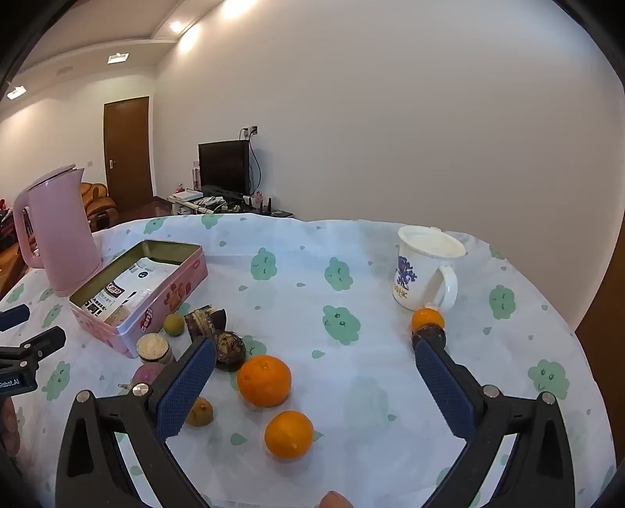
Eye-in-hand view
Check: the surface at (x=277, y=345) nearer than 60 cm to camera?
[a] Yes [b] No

[a] Yes

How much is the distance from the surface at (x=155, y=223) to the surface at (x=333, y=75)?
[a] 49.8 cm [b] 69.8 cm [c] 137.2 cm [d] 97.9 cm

[c] 137.2 cm

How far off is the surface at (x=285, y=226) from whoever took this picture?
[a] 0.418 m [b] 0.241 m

[a] 0.418 m

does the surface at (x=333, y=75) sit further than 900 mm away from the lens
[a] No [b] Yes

[b] Yes

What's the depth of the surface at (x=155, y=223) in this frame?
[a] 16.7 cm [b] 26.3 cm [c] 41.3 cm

[c] 41.3 cm

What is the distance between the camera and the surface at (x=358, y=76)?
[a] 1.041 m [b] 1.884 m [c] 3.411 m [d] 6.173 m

[a] 1.041 m

